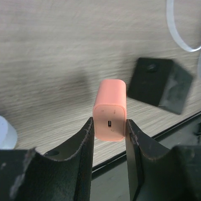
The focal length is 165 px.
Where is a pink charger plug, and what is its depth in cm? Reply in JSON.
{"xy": [111, 107], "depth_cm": 12.6}
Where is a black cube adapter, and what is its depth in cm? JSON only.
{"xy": [160, 83], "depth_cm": 19.1}
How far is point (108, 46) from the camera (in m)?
0.19
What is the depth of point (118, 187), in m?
0.27
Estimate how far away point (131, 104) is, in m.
0.24
